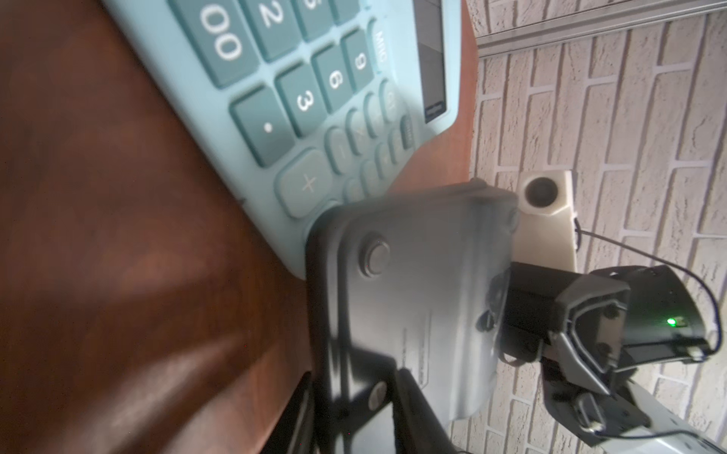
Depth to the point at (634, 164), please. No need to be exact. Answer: The camera is 464 millimeters from the point at (634, 164).
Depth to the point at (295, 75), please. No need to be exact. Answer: The camera is 76 millimeters from the point at (295, 75).
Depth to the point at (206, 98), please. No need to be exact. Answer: The camera is 62 millimeters from the point at (206, 98).
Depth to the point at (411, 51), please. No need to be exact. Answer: The camera is 119 millimeters from the point at (411, 51).
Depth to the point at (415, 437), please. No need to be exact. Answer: The camera is 65 millimeters from the point at (415, 437).
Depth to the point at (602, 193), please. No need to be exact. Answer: The camera is 492 millimeters from the point at (602, 193).
